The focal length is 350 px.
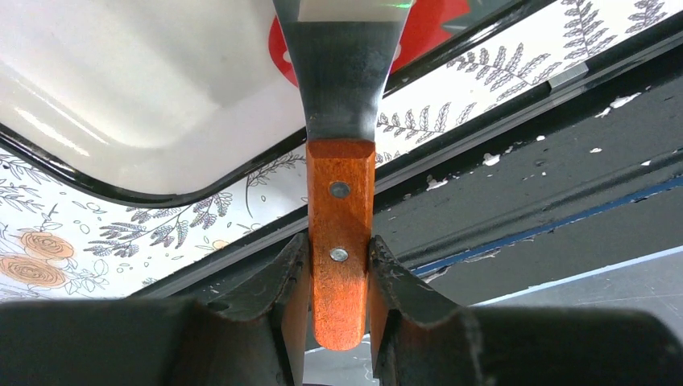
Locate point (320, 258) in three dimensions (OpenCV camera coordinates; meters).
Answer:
(-0.009, 0.024, 0.134)

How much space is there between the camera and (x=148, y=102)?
0.13m

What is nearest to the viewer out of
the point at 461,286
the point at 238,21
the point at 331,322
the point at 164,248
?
the point at 238,21

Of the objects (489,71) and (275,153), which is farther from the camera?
(275,153)

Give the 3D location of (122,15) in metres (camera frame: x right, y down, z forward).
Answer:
(-0.069, -0.057, 0.107)

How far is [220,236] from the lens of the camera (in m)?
0.20

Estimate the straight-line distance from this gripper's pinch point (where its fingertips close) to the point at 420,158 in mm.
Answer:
52

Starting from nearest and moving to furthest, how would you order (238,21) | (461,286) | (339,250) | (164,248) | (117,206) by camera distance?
(238,21)
(339,250)
(117,206)
(164,248)
(461,286)

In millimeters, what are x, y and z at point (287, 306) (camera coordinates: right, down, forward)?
(-12, 23, 73)

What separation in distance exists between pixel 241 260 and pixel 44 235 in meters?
0.11

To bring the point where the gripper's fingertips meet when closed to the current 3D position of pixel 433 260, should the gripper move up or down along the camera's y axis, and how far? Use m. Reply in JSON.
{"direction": "down", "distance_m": 0.020}

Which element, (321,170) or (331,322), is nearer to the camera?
(321,170)

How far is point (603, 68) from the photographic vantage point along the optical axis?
124 millimetres

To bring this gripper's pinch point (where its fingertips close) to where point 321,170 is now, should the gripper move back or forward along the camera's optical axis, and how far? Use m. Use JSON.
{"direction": "back", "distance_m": 0.036}

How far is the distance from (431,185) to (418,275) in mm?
72

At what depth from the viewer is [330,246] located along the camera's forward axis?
0.13 m

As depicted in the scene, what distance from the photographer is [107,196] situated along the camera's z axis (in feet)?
0.55

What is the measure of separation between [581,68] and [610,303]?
19.9 centimetres

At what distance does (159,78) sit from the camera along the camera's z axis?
12.3 centimetres

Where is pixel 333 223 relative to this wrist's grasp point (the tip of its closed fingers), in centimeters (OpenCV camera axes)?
(-0.1, -0.9, -2.4)

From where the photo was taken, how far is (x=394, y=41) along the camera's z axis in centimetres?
9.6

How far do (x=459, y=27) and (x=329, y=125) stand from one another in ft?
0.17

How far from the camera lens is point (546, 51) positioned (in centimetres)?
11.8

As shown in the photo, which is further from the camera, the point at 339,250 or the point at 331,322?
the point at 331,322

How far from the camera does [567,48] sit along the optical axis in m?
0.12

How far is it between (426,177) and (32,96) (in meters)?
0.16

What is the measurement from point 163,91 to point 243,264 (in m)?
0.12
